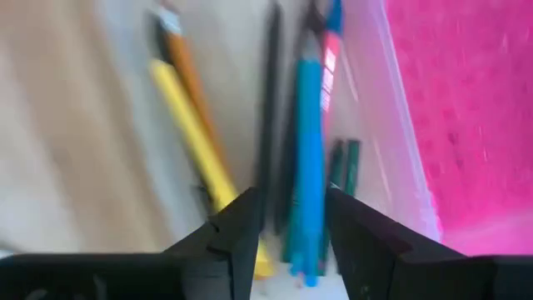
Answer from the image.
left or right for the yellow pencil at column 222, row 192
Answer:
left
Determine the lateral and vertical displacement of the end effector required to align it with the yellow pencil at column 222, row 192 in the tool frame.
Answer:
left 3.6 centimeters and down 2.0 centimeters
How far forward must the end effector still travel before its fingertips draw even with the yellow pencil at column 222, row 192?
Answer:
roughly 4.2 centimeters
